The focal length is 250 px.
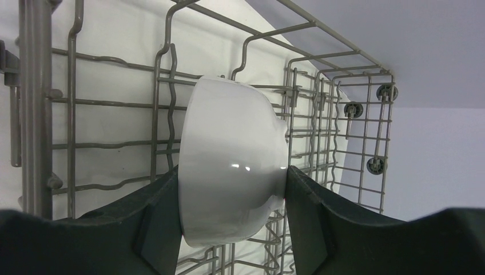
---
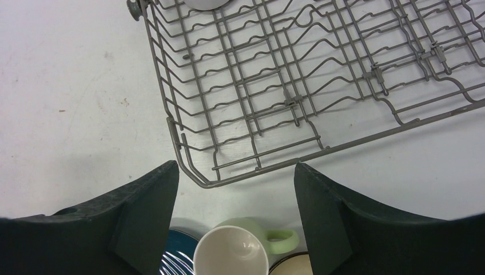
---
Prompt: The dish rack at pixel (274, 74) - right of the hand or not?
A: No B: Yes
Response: B: Yes

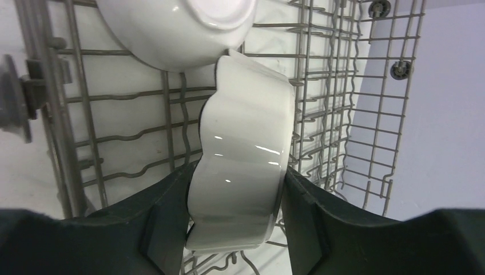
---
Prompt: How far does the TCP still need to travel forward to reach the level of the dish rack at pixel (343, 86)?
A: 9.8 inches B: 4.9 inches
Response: A: 9.8 inches

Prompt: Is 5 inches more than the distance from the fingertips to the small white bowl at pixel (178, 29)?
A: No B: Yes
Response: B: Yes

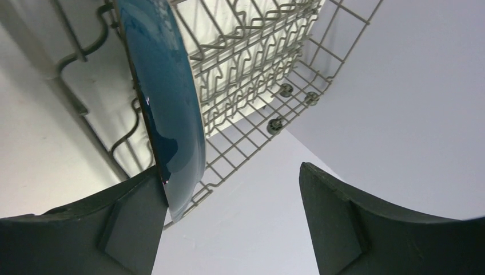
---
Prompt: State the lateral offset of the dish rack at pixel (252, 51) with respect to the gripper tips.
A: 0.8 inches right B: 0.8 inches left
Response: A: 0.8 inches right

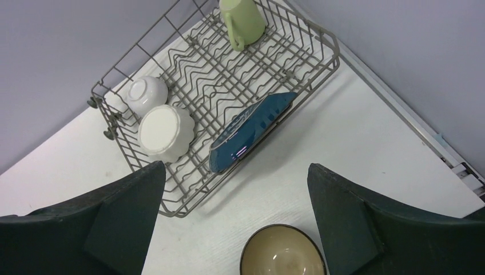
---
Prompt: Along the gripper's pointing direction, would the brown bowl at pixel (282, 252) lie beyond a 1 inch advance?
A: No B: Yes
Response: B: Yes

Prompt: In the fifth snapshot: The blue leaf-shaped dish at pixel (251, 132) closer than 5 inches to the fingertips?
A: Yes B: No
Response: B: No

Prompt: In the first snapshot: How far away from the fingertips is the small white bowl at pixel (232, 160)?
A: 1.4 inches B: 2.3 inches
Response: A: 1.4 inches

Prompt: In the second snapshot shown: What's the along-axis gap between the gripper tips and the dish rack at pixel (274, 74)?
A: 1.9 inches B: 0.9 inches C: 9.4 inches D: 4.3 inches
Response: C: 9.4 inches

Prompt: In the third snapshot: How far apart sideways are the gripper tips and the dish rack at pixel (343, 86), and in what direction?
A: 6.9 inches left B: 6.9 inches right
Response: B: 6.9 inches right

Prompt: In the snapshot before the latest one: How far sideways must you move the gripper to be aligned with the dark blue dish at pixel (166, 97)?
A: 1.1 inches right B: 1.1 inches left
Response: B: 1.1 inches left

